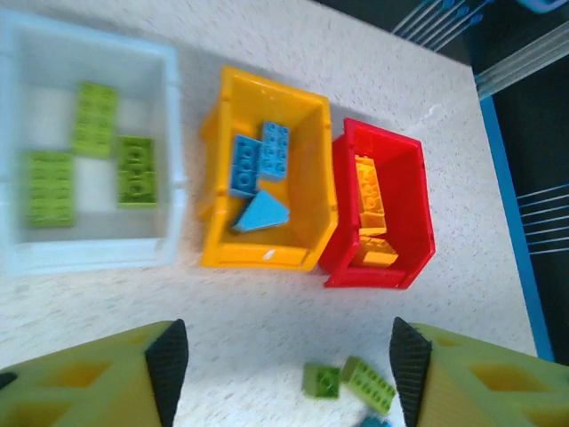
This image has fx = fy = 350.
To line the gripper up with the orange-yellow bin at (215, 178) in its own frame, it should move 63 mm left and 33 mm down.
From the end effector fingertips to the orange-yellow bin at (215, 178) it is 216 mm.
